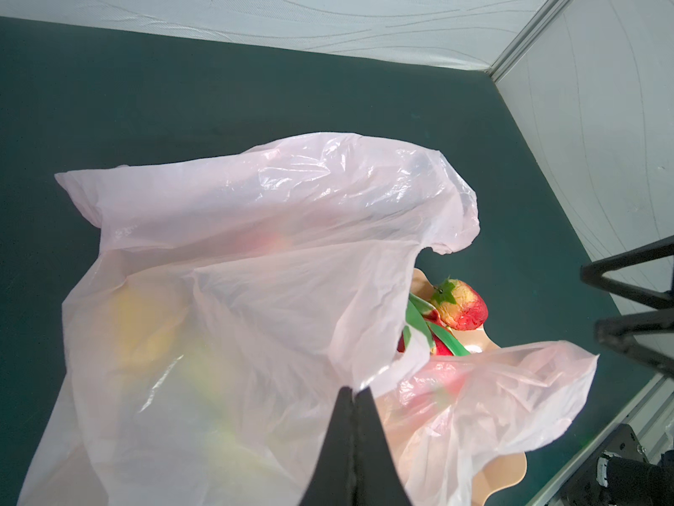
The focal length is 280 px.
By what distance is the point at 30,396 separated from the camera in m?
0.256

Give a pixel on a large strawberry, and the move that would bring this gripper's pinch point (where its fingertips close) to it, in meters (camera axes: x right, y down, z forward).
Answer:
(462,305), offset (0.143, 0.008, 0.228)

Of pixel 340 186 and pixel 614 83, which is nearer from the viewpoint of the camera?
pixel 340 186

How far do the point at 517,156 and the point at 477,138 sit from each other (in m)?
0.114

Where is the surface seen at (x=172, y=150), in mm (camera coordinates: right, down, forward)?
(-202, -119, 360)

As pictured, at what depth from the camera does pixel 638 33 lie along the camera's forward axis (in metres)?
0.469

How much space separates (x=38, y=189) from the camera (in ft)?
0.996

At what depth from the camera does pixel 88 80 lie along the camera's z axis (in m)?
0.355

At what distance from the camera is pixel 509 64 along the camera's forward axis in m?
0.664

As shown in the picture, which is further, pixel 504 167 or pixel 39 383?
pixel 504 167

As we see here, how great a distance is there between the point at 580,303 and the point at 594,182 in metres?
0.250

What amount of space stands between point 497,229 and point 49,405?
2.021 ft

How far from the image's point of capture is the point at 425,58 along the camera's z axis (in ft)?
1.932

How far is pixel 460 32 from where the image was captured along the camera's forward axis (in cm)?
55.6

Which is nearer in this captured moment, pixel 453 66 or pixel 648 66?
pixel 648 66

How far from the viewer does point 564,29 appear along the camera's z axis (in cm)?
56.5

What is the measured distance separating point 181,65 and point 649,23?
78.3cm

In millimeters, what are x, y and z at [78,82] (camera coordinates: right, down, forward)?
(-307, -190, 351)
